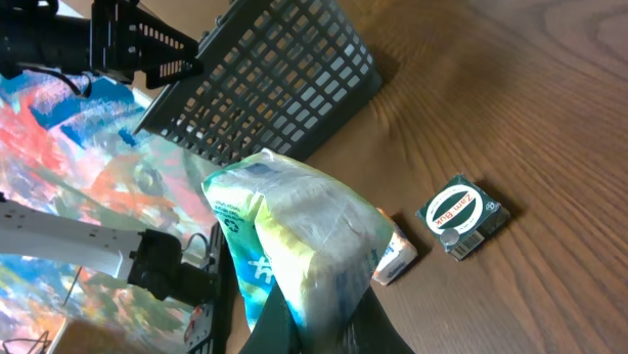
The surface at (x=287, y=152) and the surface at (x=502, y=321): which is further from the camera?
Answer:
the surface at (x=287, y=152)
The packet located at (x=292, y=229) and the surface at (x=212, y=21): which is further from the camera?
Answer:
the surface at (x=212, y=21)
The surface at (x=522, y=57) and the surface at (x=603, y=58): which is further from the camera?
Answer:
the surface at (x=522, y=57)
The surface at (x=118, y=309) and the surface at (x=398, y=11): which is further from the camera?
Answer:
the surface at (x=118, y=309)
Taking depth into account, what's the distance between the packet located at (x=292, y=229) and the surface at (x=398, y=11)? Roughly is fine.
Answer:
0.81 m
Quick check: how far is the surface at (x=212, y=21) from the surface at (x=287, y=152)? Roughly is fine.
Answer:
0.48 m
